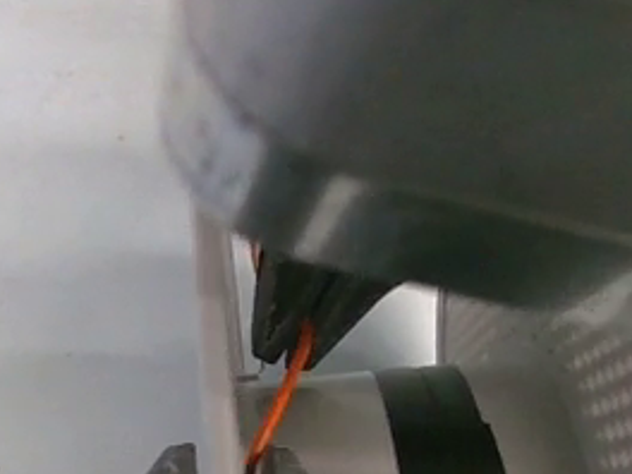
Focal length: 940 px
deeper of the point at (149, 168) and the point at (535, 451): The point at (149, 168)
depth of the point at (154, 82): 31.3 cm
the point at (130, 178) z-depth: 30.7 cm
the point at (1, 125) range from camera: 30.7 cm
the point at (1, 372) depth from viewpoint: 29.3 cm
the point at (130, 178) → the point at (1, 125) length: 4.6 cm
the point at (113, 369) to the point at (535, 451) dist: 16.5 cm
